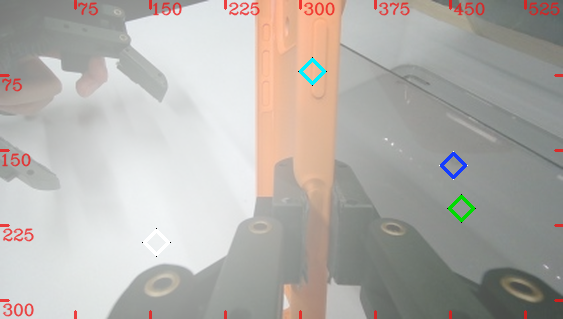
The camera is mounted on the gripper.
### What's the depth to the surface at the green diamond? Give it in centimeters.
18.3 cm.

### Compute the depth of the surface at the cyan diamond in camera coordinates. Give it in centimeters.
Depth: 7.3 cm.

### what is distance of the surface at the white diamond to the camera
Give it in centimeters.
Looks like 18.0 cm.

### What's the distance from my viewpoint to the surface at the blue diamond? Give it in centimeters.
The camera is 20.6 cm from the surface at the blue diamond.

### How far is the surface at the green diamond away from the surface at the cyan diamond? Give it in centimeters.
16.2 cm

